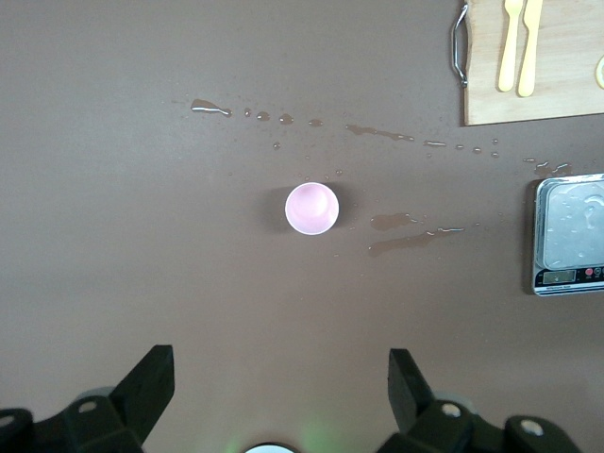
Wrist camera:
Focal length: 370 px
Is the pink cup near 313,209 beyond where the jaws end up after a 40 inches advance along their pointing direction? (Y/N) N
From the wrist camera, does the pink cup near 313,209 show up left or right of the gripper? right
